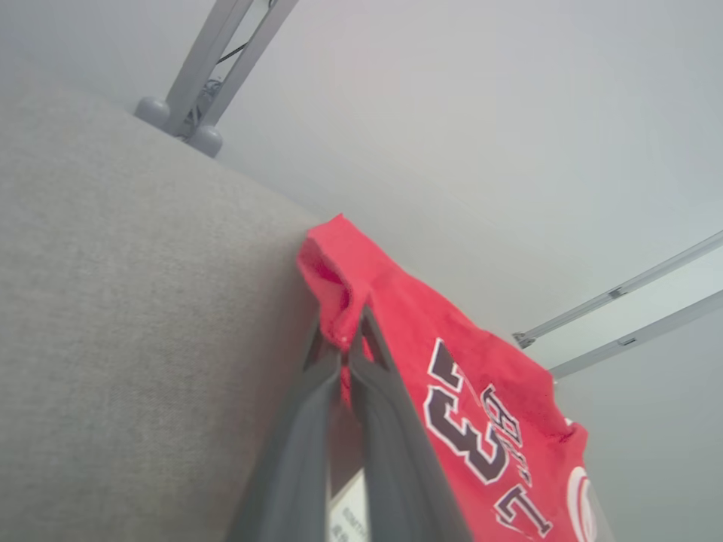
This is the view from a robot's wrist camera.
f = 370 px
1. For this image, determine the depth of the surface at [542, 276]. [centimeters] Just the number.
90.3
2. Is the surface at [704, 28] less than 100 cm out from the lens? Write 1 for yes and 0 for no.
1
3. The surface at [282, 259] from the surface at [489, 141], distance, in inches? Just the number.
19.7
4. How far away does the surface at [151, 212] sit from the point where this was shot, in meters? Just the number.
0.173
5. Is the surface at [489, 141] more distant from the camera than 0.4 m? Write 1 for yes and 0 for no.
1
